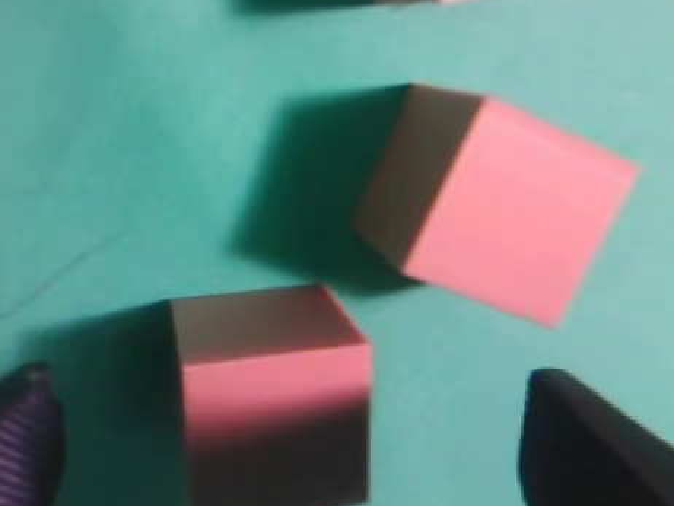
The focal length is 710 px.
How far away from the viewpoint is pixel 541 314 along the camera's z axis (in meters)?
0.124

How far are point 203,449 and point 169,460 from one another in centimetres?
3.9

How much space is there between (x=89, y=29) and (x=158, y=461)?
0.085 metres

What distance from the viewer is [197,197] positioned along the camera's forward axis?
0.131 meters

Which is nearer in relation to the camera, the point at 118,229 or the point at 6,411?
the point at 6,411

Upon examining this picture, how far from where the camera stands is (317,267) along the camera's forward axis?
0.465 feet

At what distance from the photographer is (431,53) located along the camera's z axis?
0.134 meters

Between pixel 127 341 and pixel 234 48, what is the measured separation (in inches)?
2.32

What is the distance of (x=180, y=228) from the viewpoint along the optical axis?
0.132 m

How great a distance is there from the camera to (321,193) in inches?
5.39

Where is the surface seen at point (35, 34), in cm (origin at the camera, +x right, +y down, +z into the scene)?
(-5.0, -3.6, 11.4)

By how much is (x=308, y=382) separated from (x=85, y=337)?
0.156 ft

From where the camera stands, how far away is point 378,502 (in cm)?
16.5

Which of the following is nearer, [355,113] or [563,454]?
[563,454]

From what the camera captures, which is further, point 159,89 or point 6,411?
point 159,89

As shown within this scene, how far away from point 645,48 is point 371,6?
0.058 m

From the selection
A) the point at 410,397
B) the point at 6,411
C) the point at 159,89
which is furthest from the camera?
the point at 410,397

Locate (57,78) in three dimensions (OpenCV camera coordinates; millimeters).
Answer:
(-47, -30, 118)

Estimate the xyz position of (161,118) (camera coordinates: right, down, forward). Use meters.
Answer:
(-0.031, -0.024, 0.124)

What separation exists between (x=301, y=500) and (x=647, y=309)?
0.092 metres

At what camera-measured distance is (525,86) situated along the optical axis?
5.56 inches

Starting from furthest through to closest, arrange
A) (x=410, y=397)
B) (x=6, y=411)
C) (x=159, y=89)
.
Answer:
(x=410, y=397)
(x=159, y=89)
(x=6, y=411)

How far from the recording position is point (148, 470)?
0.147 metres
